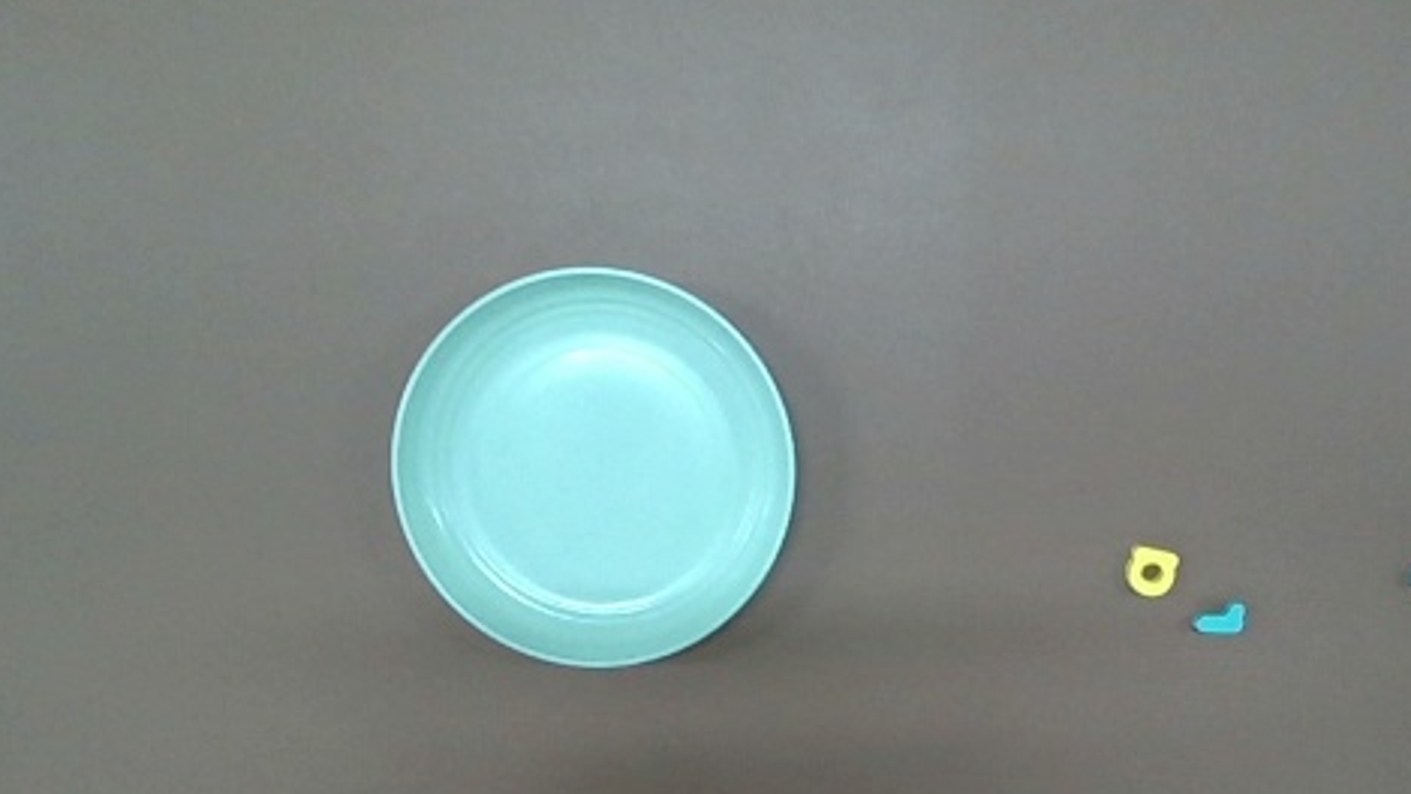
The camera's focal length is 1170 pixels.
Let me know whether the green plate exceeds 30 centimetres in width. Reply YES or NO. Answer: NO
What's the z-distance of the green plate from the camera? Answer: about 59 centimetres
